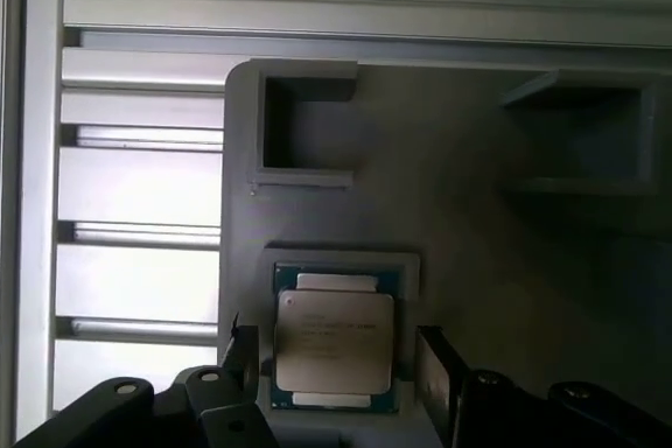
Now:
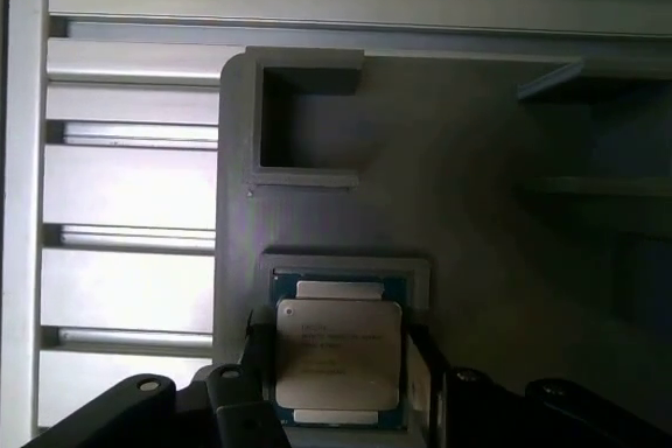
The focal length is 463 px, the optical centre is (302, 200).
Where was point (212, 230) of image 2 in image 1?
[218, 227]
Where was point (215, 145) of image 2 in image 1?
[220, 147]
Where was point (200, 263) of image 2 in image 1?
[206, 257]
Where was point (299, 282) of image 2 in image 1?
[299, 275]
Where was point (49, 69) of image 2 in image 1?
[64, 76]
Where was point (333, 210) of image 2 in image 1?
[330, 208]
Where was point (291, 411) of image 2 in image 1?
[290, 393]
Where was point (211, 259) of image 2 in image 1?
[216, 254]
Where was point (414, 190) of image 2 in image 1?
[406, 190]
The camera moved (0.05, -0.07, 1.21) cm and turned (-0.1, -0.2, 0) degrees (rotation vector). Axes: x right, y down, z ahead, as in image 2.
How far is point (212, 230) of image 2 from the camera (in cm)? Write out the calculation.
Match in image 1: (218, 227)
Lens distortion: small
Without the rotation = (218, 227) rotated by (0.1, 0.2, 0) degrees = (220, 226)
Shift in x = 220 - 212 = 8 px, too small to triangulate
Estimated depth: about 17.5 cm
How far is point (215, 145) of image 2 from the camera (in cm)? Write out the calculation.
Match in image 1: (220, 147)
Lens distortion: small
Without the rotation = (220, 147) rotated by (0.1, 0.2, 0) degrees = (222, 146)
Shift in x = 222 - 215 = 7 px, too small to triangulate
Estimated depth: about 17.4 cm
